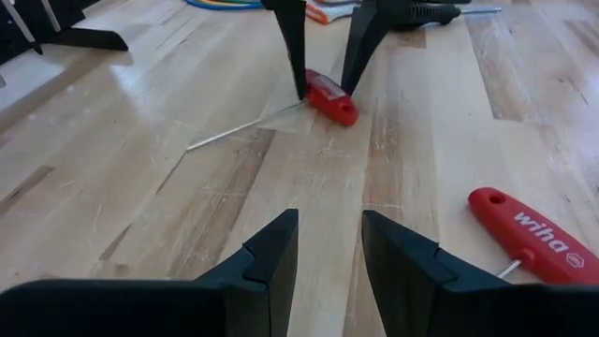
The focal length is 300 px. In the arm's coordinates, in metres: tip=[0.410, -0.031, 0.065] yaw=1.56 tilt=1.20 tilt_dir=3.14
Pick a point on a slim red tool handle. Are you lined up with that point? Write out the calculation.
Slim red tool handle: at (535, 241)
Where the gripper would land, going straight down: (325, 295)
Error right in the picture ≈ 0.104 m
Error up in the picture ≈ 0.017 m
Picture right, in the arm's axes = (cos(yaw), sin(yaw)) = (cos(1.56), sin(1.56)) = (0.011, 1.000)
Picture up, in the arm's axes = (-sin(yaw), cos(yaw)) = (-1.000, 0.011)
Move = error right · picture right + error up · picture up = 0.104 · (0.011, 1.000) + 0.017 · (-1.000, 0.011) = (-0.016, 0.104) m
Target = tip + move = (0.410, -0.031) + (-0.016, 0.104) = (0.394, 0.073) m
Distance to move = √((-0.016)² + 0.104²) = 0.105 m
Lined up (within 0.02 m)? 0.105 ≥ 0.02, so no
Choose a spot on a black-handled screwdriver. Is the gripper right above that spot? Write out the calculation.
Black-handled screwdriver: at (433, 15)
Where the gripper would land, going straight down: (325, 295)
Error right in the picture ≈ 0.135 m
Error up in the picture ≈ 0.296 m
Picture right, in the arm's axes = (cos(yaw), sin(yaw)) = (cos(1.56), sin(1.56)) = (0.011, 1.000)
Picture up, in the arm's axes = (-sin(yaw), cos(yaw)) = (-1.000, 0.011)
Move = error right · picture right + error up · picture up = 0.135 · (0.011, 1.000) + 0.296 · (-1.000, 0.011) = (-0.295, 0.138) m
Target = tip + move = (0.410, -0.031) + (-0.295, 0.138) = (0.115, 0.107) m
Distance to move = √((-0.295)² + 0.138²) = 0.326 m
Lined up (within 0.02 m)? 0.326 ≥ 0.02, so no
